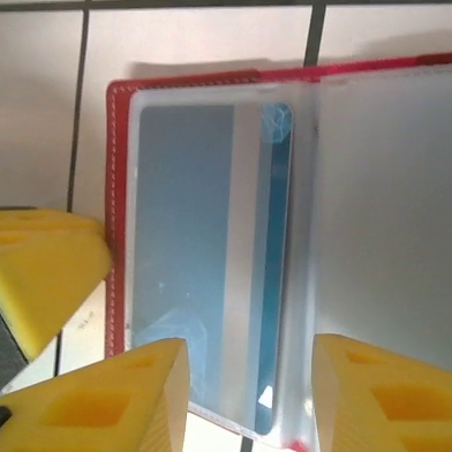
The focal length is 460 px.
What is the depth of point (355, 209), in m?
0.106
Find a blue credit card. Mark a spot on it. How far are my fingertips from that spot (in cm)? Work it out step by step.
Where the fingertips would meet: at (250, 359), depth ~ 9.3 cm
Blue credit card: at (203, 273), depth ~ 12.7 cm
Forward = object depth - fingertip depth = 12.7 - 9.3 = 3.4 cm
Right of the fingertips ~ -1.2 cm
Down from the fingertips ~ -1.1 cm
Total distance = sqrt(forward**2 + right**2 + down**2) = sqrt(3.4**2 + (-1.2)**2 + (-1.1)**2) = 3.8 cm
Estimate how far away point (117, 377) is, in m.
0.073
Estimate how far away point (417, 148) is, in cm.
9.9
